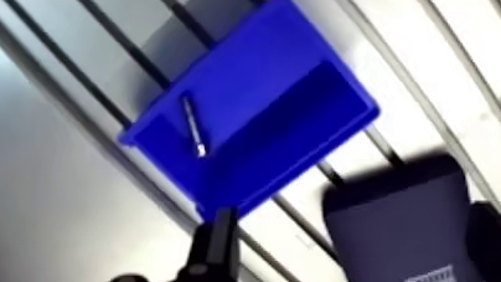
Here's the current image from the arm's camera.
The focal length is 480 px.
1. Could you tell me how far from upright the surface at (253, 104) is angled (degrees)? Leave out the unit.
87
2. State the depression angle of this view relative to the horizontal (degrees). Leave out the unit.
69
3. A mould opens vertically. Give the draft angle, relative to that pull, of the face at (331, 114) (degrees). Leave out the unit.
15
